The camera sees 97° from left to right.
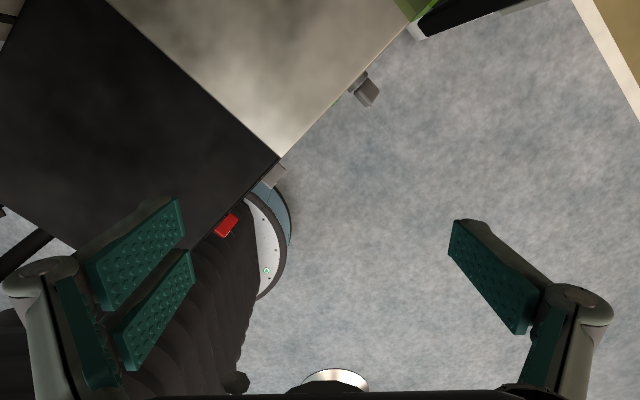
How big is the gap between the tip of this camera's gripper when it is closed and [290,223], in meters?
0.922

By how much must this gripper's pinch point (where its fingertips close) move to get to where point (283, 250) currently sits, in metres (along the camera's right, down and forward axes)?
(-0.116, 0.143, 0.774)

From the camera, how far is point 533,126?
39.44 inches

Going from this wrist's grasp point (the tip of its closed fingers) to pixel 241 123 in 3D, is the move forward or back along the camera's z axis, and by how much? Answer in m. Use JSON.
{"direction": "forward", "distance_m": 0.097}

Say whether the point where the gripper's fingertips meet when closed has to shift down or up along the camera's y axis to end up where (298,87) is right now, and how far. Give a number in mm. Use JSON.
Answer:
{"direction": "up", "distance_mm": 98}

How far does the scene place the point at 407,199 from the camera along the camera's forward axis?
1.105 meters

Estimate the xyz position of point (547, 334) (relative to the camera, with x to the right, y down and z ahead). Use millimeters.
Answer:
(56, 33, 70)

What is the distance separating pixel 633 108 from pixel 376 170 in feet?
2.942

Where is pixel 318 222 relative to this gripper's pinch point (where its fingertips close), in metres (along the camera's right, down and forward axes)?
(-0.006, 0.072, 1.007)

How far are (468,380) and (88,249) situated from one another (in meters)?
1.919

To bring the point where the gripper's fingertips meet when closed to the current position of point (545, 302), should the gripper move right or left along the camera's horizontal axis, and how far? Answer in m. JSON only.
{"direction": "right", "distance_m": 0.067}

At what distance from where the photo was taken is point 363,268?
122.8 cm

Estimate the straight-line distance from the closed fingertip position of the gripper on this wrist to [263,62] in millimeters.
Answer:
136

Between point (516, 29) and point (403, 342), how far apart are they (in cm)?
134.9

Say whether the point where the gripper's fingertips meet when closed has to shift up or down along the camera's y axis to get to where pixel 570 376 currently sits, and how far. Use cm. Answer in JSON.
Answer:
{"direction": "down", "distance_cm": 2.1}

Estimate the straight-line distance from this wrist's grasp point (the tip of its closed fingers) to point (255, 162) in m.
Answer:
0.132

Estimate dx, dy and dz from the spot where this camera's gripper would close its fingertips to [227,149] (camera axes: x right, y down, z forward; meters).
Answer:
(-0.076, -0.060, 0.105)

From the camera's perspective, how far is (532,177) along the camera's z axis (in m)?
1.076

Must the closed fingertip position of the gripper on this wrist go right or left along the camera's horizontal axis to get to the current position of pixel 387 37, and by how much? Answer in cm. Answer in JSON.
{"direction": "right", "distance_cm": 4.6}

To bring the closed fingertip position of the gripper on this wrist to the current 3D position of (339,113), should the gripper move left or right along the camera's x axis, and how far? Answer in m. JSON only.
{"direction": "right", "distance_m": 0.067}
